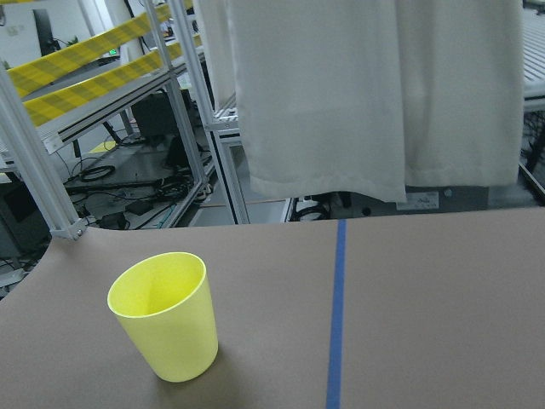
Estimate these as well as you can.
the depth at pixel (267, 112)?
1.057m
the depth at the yellow cup located at (166, 315)?
0.282m
At what distance from the camera does pixel (51, 308) appear?
0.458m
Estimate depth: pixel (358, 302).
0.375m
How much more remote from the camera is pixel (361, 249) than pixel (117, 361)?
0.077m
Camera-wise, pixel (313, 82) or pixel (511, 43), which is closer?
pixel (511, 43)
